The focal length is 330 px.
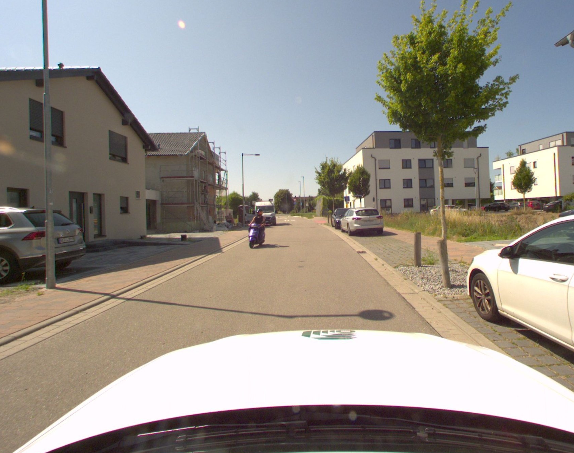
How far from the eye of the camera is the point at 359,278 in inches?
279

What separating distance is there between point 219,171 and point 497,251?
35.4 m

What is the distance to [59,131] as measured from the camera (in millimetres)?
13590

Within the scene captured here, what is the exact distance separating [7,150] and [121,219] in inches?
258

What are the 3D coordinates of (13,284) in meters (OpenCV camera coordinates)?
(-5.82, 1.19, 7.95)

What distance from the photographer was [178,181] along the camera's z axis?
88.4 feet

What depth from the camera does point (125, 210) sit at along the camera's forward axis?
1824 cm

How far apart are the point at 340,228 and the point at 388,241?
33.8 ft

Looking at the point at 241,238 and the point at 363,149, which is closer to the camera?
the point at 241,238

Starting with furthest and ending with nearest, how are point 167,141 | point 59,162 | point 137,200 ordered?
point 167,141 > point 137,200 > point 59,162

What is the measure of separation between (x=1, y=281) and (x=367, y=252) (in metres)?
9.36

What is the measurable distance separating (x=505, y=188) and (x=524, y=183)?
26.6 metres

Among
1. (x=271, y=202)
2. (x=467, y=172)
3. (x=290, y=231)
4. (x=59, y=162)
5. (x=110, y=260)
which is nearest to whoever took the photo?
(x=110, y=260)

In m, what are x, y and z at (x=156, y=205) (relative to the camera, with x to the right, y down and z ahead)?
(-9.88, -1.65, 26.74)

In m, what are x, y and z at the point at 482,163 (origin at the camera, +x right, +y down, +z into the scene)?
(29.41, -9.23, 45.57)

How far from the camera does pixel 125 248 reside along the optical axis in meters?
14.4

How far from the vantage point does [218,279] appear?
7.61 meters

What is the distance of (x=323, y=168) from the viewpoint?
30.0 meters

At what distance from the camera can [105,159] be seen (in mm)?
16320

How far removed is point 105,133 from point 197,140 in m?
13.2

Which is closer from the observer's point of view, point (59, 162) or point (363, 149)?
point (59, 162)

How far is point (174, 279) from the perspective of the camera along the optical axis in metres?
7.86
